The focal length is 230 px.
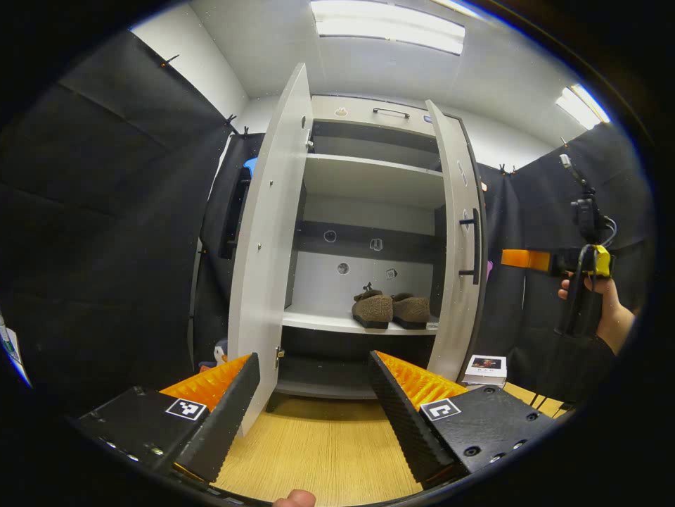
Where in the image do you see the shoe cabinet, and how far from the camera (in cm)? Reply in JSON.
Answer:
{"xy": [359, 246], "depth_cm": 78.5}

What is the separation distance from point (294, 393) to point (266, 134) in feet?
1.887

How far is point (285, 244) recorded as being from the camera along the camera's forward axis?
42.9 centimetres

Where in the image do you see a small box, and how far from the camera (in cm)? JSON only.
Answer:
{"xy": [486, 367], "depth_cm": 58.7}

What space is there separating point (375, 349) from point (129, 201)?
105.2 cm

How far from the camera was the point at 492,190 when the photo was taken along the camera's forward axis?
0.937 meters

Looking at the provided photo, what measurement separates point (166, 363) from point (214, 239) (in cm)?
73.6

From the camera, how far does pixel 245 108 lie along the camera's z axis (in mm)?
1549

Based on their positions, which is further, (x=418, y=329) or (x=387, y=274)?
(x=387, y=274)

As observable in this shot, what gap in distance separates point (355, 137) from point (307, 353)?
0.808 m

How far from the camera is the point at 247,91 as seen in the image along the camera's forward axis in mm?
1494

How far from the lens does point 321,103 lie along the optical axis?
56.6cm

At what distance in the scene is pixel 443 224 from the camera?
0.729 metres

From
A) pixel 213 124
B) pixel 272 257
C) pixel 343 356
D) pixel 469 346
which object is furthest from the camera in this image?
pixel 213 124

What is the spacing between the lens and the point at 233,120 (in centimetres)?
102.3

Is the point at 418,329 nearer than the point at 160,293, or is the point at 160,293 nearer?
the point at 418,329

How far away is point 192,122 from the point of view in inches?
27.69

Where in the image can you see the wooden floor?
[324,451]

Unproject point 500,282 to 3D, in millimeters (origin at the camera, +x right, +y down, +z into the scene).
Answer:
(780, 147, 857)

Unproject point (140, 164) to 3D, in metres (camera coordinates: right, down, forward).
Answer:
(-0.702, -0.379, 0.517)
